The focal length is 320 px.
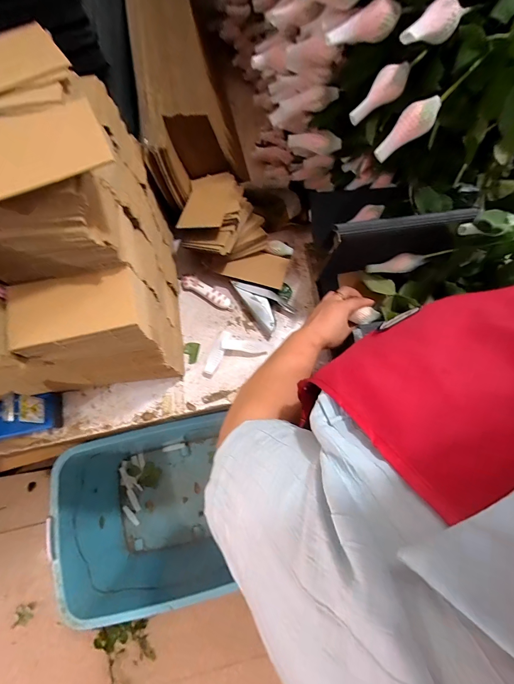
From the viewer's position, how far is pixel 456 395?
0.580 ft

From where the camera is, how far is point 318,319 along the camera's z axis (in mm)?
505

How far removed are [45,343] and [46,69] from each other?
277 mm

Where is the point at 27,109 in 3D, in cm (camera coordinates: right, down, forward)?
(-22.0, -22.3, 30.9)

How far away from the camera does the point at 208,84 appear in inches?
24.53

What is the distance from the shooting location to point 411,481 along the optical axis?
0.146 m

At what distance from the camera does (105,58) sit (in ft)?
1.354

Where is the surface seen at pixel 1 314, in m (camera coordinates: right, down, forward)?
(-0.292, -0.031, 0.370)

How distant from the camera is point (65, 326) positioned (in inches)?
14.69

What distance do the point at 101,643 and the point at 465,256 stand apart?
1.642 metres

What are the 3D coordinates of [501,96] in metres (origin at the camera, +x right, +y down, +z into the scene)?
(0.329, -0.330, 0.433)

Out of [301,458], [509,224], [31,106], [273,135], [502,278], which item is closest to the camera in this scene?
[301,458]

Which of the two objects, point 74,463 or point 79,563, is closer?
point 79,563

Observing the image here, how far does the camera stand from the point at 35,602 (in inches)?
48.19

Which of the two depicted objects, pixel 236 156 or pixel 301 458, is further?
pixel 236 156

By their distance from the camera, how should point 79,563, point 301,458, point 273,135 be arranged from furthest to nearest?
point 79,563
point 273,135
point 301,458

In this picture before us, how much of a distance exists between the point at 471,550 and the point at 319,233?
2.104 feet

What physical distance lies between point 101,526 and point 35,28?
131.1cm

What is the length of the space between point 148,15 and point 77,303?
499 millimetres

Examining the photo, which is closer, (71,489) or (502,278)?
(502,278)

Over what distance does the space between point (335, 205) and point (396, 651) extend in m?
0.655

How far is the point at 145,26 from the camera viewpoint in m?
0.513

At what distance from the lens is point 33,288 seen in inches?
15.08
